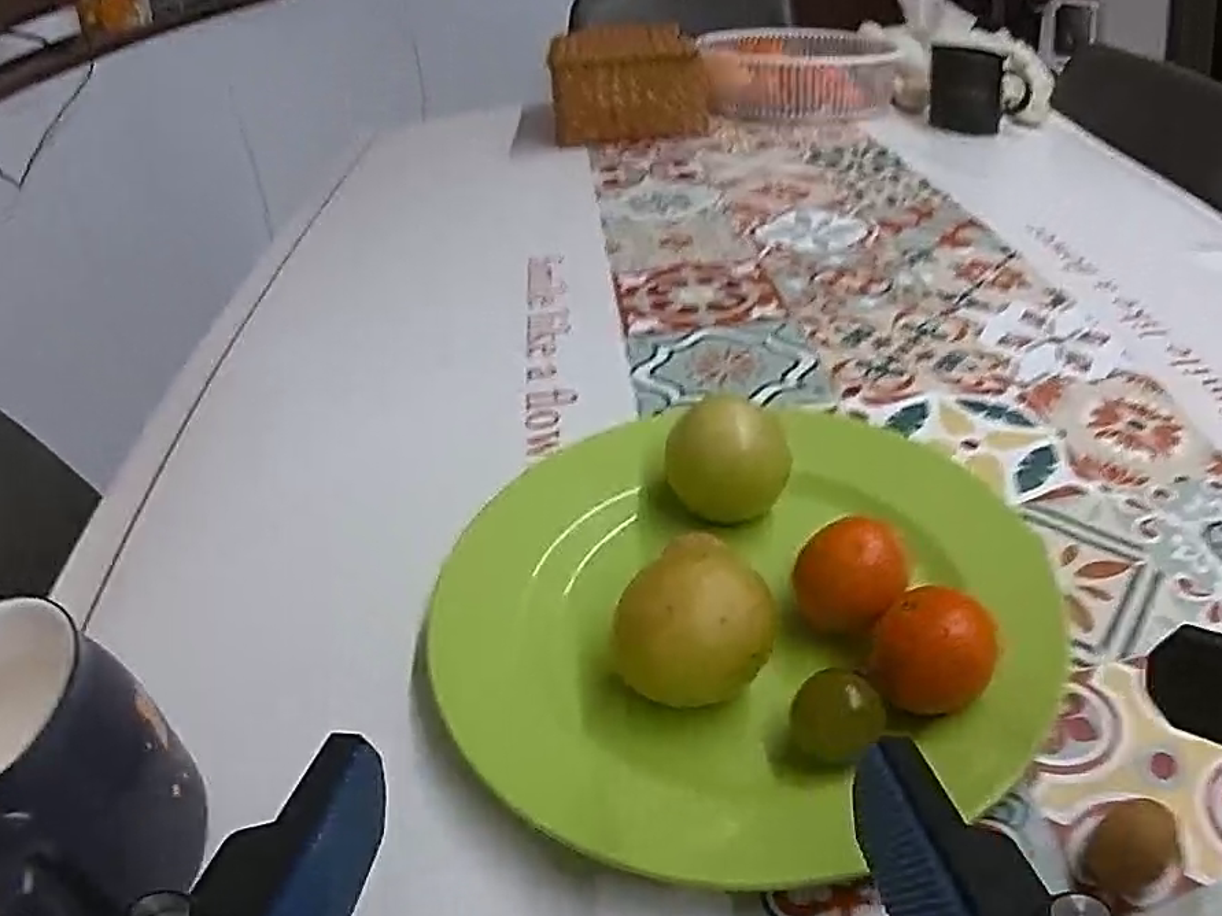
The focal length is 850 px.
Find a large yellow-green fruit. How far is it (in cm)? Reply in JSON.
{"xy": [693, 617], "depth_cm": 24.1}
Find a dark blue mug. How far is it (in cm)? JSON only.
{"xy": [61, 790], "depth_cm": 17.9}
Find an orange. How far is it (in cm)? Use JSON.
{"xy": [937, 649], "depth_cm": 23.3}
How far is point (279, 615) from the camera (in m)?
0.33
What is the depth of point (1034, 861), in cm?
21.3
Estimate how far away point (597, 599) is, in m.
0.31
